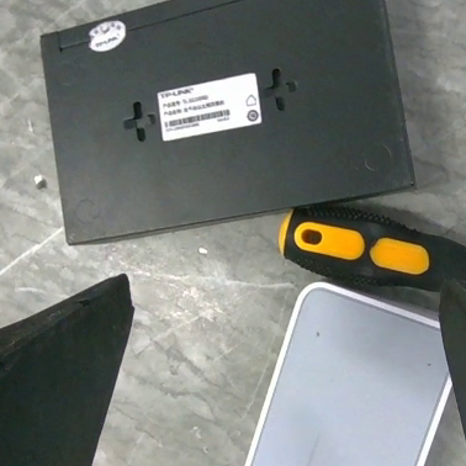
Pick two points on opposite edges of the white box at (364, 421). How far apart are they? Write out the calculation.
Actual size ≈ 6.9 cm
Endpoints: (269, 390), (430, 444)
Size in pixels = √((430 − 269)² + (444 − 390)²) = 170 px
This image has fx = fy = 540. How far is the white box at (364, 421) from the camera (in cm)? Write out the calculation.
Depth = focal length × actual size / size in pixels = 540 × 6.9 / 170 = 21.9 cm
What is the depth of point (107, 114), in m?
0.24
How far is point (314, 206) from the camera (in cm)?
22.3
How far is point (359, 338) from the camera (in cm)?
21.8
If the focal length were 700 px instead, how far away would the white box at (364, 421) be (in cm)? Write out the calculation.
Depth = focal length × actual size / size in pixels = 700 × 6.9 / 170 = 28.4 cm
